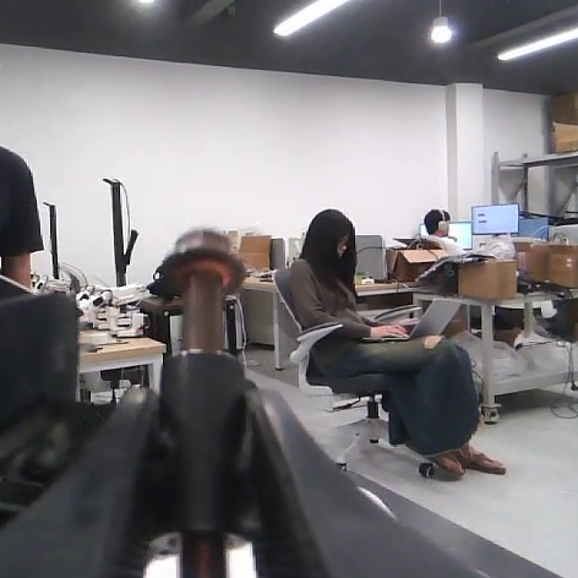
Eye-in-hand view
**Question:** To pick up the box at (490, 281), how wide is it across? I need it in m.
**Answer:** 0.21

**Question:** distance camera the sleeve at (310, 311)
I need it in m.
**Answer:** 3.00

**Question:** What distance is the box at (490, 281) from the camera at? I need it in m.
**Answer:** 3.35

